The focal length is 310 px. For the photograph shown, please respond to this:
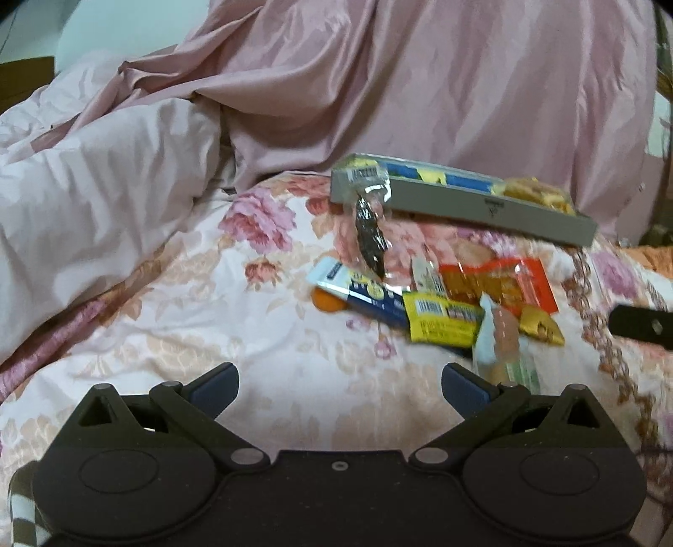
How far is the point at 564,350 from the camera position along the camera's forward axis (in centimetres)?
25.9

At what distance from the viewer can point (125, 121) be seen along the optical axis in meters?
0.243

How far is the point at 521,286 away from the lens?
0.309m

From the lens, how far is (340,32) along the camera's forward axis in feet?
1.372

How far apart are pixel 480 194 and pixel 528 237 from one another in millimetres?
91

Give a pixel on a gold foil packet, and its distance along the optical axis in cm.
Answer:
(541,326), 26.9 cm

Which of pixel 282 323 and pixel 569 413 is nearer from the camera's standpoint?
pixel 569 413

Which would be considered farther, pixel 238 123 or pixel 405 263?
pixel 238 123

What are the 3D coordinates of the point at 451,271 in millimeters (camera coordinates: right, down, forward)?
(124, -20, 335)

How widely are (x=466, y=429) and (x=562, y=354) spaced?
271mm

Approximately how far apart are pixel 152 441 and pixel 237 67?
61.1 centimetres

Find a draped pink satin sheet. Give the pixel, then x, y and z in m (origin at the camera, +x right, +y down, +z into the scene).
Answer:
(442, 80), at (0.211, -0.433, 0.519)

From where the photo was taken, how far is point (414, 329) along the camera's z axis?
24.5 cm

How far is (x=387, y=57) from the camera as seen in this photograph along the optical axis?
447mm

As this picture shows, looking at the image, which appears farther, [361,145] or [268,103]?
[361,145]

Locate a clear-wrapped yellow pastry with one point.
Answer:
(534,195)

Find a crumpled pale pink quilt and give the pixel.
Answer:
[84, 198]

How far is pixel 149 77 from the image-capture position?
1.188ft

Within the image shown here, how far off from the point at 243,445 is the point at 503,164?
0.708 metres

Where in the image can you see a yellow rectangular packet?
(442, 323)

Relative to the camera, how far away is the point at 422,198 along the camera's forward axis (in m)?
0.317

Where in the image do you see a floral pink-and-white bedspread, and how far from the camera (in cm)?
(236,320), 26.6 cm

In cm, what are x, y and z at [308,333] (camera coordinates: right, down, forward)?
(-2.6, 3.6, 25.8)
